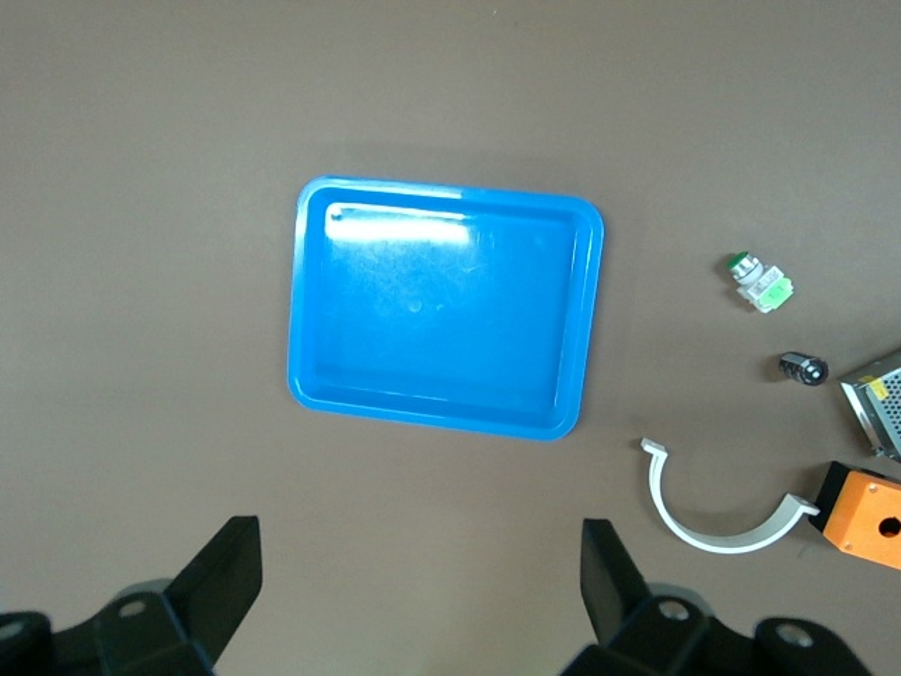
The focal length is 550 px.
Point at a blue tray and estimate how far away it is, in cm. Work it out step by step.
Position in the image: (444, 324)
Edge pixels: (292, 286), (591, 323)
Apparent span = √((591 - 292)² + (323 - 286)²) = 301 px
True span ≈ 33.4 cm
Distance from the camera = focal length · true span / apparent span = 550 · 33.4 / 301 = 61.0 cm
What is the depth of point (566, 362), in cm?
60.4
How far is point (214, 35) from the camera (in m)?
0.61
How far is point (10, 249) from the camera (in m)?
0.68
